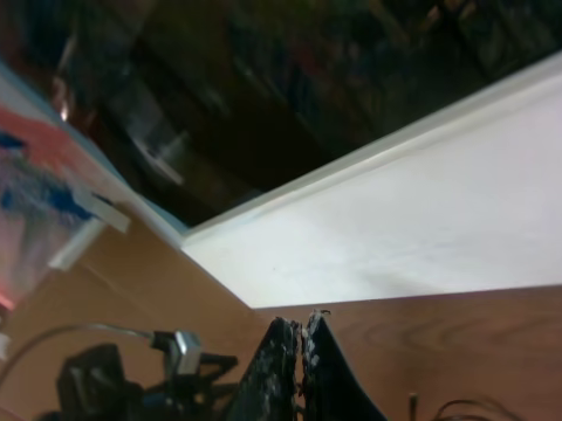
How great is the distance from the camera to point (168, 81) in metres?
1.44

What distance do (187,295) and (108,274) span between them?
0.884 feet

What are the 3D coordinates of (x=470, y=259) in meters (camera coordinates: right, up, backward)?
(0.360, -0.092, -0.711)

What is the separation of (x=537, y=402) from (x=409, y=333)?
11.20 inches

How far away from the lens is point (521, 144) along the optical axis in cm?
51.1

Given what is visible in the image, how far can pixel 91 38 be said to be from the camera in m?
1.31

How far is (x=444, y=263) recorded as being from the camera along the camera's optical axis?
0.75 m

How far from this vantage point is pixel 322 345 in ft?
0.26

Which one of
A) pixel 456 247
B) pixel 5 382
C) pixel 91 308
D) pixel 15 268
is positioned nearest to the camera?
pixel 456 247

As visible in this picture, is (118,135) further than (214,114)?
No

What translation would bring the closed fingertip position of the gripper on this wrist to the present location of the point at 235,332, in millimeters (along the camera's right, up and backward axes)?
(-164, -409, -1288)

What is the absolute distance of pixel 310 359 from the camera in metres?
0.08

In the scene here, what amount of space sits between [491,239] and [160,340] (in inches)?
22.03

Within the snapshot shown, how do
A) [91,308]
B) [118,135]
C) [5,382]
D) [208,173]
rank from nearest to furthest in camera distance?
1. [5,382]
2. [91,308]
3. [118,135]
4. [208,173]

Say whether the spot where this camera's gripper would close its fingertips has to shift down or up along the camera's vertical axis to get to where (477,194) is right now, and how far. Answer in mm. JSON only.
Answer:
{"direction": "up", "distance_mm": 60}

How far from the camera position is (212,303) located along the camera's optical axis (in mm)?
1367

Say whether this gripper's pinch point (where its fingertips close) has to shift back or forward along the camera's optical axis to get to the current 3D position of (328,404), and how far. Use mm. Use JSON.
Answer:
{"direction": "back", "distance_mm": 36}

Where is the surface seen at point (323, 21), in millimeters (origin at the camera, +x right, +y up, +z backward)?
(212, 934, -1860)

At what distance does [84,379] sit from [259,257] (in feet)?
2.27

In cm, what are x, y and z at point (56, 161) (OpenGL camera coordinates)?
(-68.1, 14.8, -116.5)

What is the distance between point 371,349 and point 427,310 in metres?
0.16

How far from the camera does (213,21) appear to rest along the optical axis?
1597 mm

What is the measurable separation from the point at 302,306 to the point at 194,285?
15.88 inches

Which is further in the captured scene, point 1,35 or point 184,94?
point 184,94

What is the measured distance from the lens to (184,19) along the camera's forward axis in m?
1.52

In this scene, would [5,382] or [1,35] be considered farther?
[1,35]

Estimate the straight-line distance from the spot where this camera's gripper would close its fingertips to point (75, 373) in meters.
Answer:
0.45
